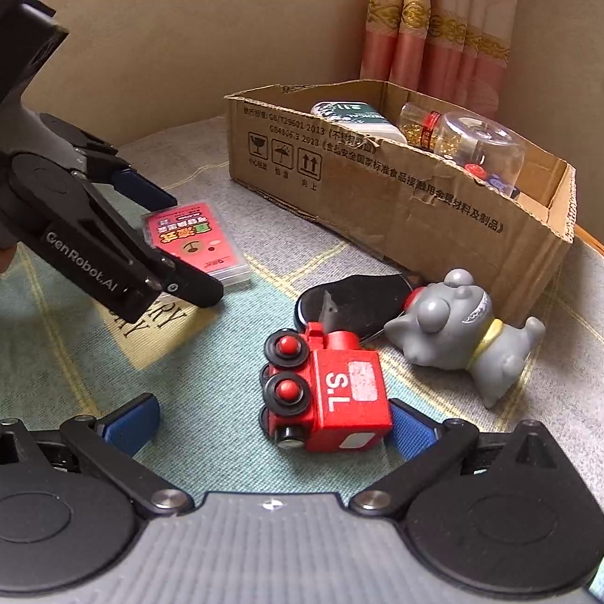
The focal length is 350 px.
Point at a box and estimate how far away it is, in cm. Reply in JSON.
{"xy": [401, 202], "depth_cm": 17.9}
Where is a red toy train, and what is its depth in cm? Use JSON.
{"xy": [326, 401], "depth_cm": 12.4}
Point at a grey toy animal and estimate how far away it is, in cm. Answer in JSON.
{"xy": [447, 328], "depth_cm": 14.4}
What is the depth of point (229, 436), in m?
0.145
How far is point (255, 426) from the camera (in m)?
0.148
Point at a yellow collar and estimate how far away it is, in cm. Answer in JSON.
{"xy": [496, 325], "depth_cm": 14.2}
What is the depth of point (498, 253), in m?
0.150
